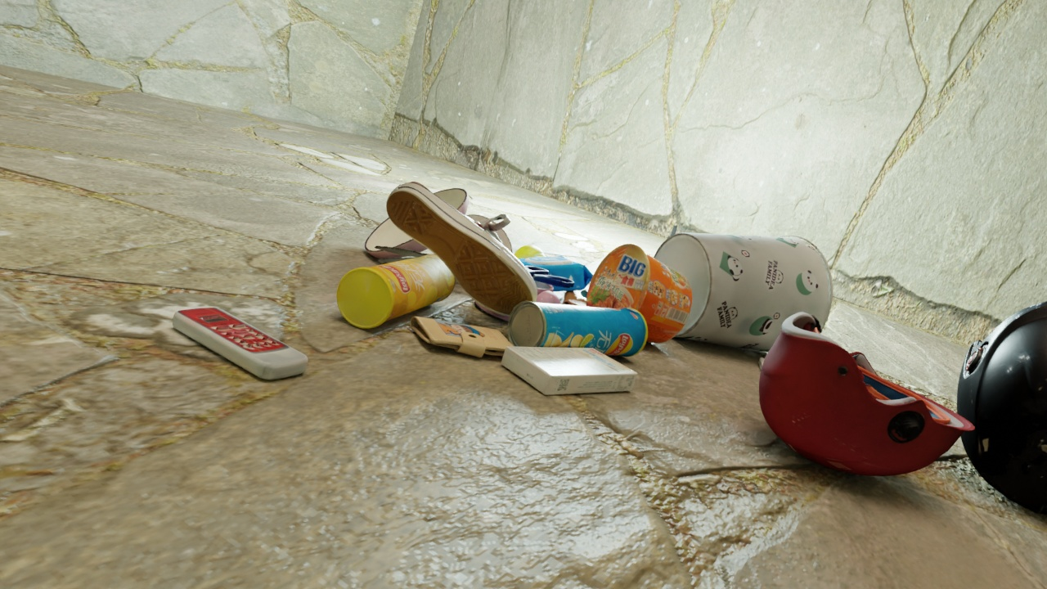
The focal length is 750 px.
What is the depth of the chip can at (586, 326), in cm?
101.8
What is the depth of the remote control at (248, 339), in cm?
70.2
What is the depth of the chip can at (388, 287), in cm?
95.9
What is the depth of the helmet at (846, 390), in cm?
89.0
